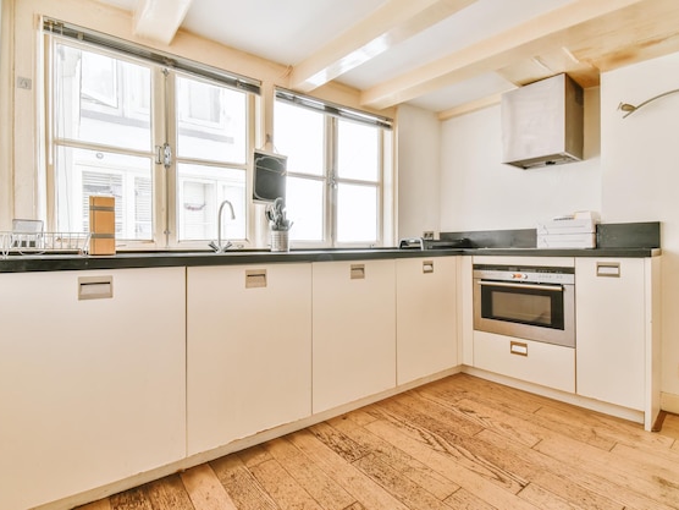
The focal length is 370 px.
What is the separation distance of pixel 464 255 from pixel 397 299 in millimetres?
828

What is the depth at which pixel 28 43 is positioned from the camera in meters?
1.93

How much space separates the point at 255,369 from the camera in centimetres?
176

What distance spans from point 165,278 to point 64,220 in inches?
41.8

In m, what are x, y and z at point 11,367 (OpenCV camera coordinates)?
(-1.12, 0.38, 1.20)

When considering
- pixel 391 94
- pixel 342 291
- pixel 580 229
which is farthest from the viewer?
pixel 391 94

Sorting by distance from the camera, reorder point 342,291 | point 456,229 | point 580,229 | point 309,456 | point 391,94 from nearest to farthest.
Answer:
point 309,456
point 342,291
point 580,229
point 391,94
point 456,229

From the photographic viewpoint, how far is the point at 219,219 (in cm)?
236

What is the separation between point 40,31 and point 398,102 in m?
2.57

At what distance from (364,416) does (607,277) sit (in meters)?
1.65

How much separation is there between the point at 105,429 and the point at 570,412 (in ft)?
8.16

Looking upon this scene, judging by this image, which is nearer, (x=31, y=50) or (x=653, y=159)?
(x=31, y=50)

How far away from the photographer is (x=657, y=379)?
2.25 m

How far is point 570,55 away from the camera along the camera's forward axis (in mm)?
2502

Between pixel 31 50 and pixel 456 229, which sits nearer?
pixel 31 50

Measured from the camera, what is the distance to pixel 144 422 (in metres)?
1.45

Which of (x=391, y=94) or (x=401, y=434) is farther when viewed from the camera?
(x=391, y=94)

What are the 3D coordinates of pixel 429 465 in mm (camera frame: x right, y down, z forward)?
(407, 960, 1690)

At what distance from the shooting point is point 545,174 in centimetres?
327

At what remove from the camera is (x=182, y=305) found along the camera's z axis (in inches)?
60.7

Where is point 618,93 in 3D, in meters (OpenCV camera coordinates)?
(1.88, -1.09, 2.54)

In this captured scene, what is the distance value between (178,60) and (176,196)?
0.91 m

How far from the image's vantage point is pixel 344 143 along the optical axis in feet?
11.4
